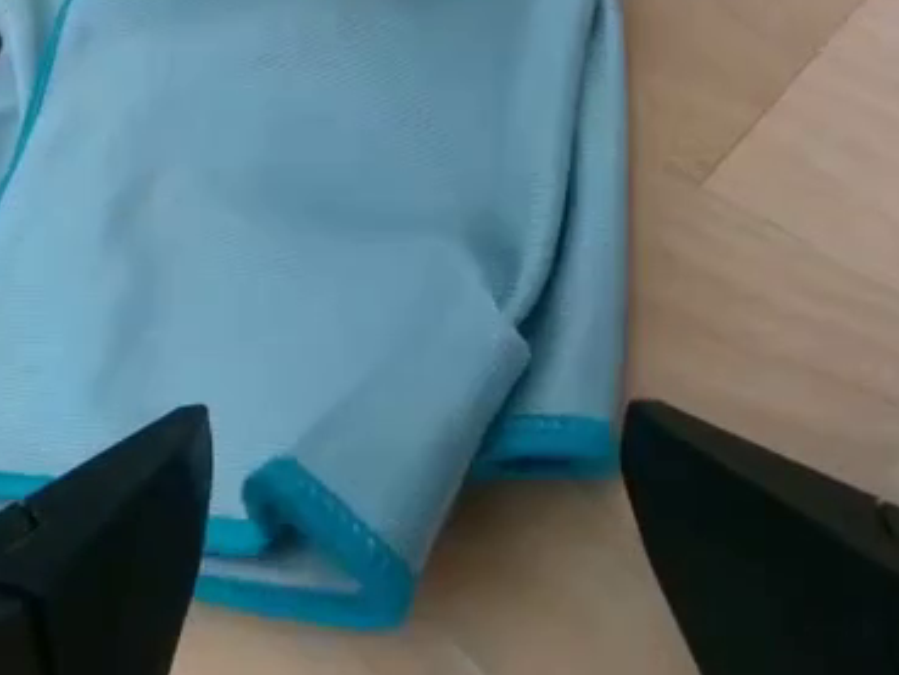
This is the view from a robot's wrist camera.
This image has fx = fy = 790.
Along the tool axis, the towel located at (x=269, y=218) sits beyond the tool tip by 0.08 meters.
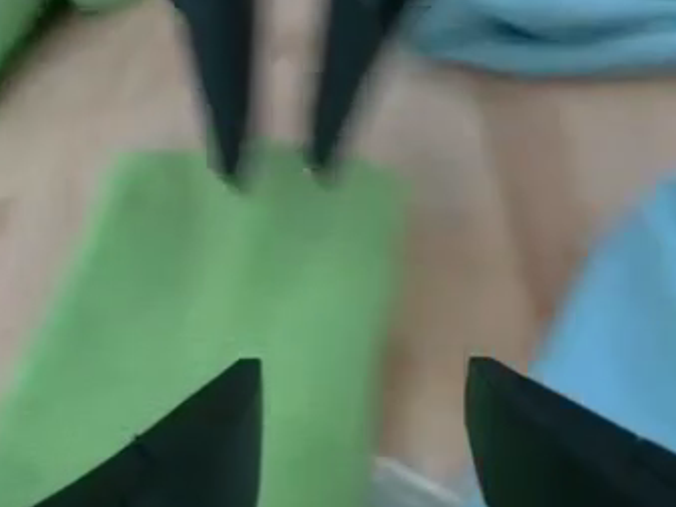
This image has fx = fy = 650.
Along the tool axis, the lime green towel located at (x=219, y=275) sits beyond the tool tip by 0.11 meters.
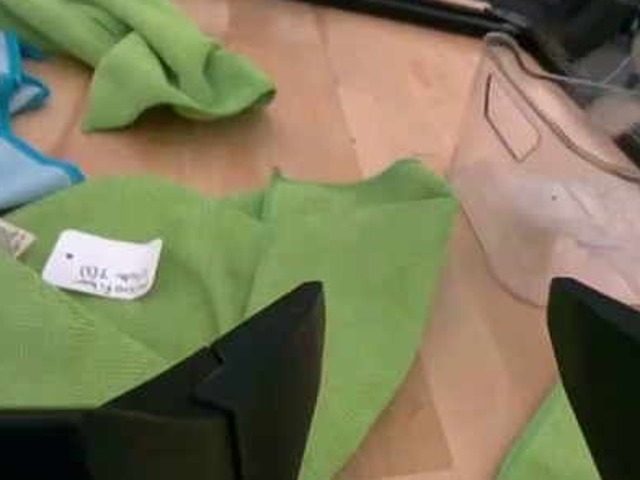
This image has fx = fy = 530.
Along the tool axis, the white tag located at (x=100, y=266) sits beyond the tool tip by 0.13 meters.
